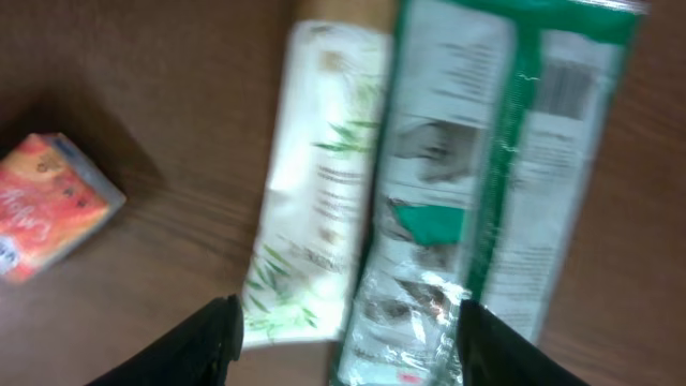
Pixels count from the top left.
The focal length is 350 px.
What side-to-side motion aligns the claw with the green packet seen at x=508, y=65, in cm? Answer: 10.0 centimeters right
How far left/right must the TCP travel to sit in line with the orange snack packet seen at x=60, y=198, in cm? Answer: 14.8 centimeters left
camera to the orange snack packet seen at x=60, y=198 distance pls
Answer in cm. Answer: 18.1 centimeters
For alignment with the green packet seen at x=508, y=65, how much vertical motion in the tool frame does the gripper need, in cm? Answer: 5.4 centimeters up
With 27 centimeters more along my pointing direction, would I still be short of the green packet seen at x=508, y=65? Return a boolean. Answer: false
